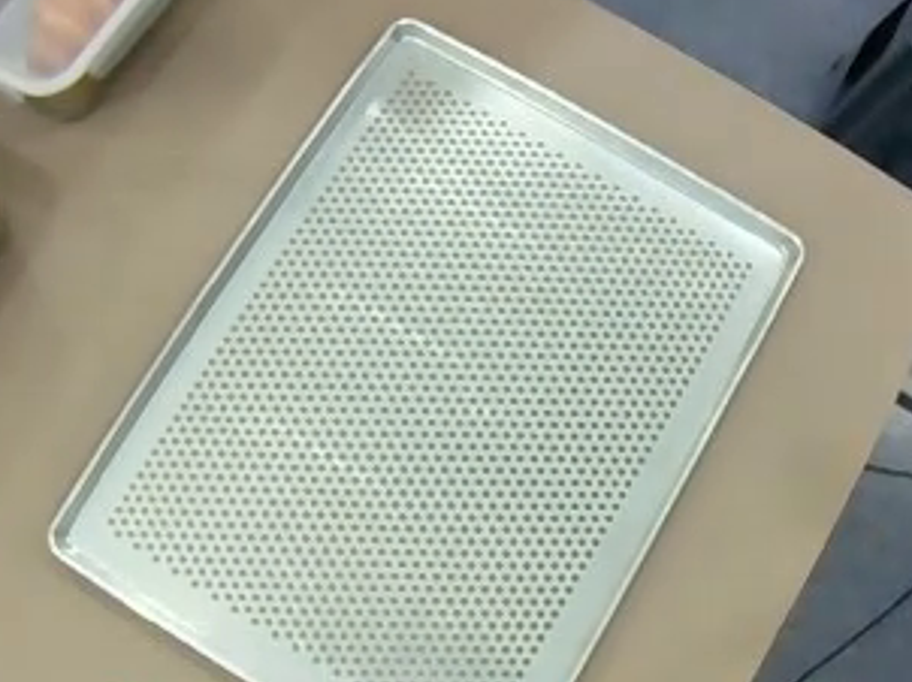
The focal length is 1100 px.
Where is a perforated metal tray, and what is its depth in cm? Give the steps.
Location: (388, 478)
Edges: (214, 279), (651, 536)
Apparent span = sqrt((651 - 214)^2 + (536 - 279)^2) = 507 px
Physical span ≈ 30.8 cm
Distance from the camera = focal length * physical span / apparent span = 1100 * 30.8 / 507 = 66.8 cm
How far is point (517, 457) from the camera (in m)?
0.648
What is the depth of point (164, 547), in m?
0.624
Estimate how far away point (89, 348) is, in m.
0.646
